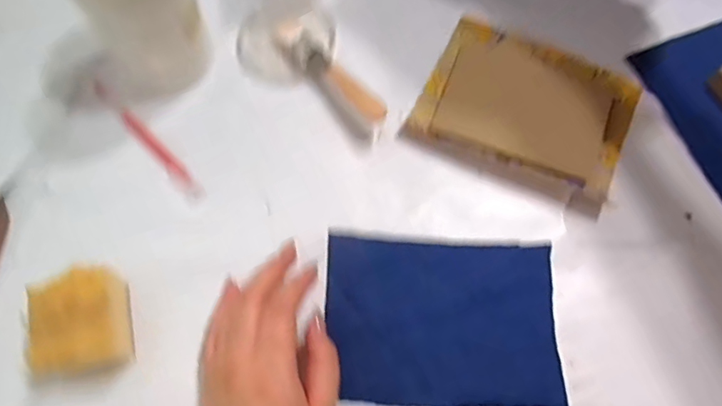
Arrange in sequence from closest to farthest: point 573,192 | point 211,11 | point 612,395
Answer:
point 612,395 → point 573,192 → point 211,11

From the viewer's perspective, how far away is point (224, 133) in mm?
441

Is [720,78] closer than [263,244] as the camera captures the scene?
No

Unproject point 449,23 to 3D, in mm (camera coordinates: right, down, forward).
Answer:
(79, -161, 475)

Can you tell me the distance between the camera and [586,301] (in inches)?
16.00

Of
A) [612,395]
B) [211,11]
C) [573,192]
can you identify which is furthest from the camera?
[211,11]

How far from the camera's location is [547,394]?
0.382 meters

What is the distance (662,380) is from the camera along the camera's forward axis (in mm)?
388

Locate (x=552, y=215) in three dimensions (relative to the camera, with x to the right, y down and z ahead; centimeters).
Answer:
(15.4, 1.0, 42.4)

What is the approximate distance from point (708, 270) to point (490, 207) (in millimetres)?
172

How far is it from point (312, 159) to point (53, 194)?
21.1 centimetres

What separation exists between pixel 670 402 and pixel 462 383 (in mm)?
151

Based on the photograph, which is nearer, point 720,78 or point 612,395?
point 612,395

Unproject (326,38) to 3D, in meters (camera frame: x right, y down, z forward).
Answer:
(-0.031, -0.148, 0.472)

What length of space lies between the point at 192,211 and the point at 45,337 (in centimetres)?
13.5

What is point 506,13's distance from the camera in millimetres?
479

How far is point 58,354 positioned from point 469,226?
312 millimetres

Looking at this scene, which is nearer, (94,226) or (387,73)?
(94,226)

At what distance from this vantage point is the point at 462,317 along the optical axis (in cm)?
39.6

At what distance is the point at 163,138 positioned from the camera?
43.2 centimetres

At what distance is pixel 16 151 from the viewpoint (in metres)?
0.430

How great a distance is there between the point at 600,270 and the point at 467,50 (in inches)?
8.57

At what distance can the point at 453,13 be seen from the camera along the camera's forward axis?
478 millimetres
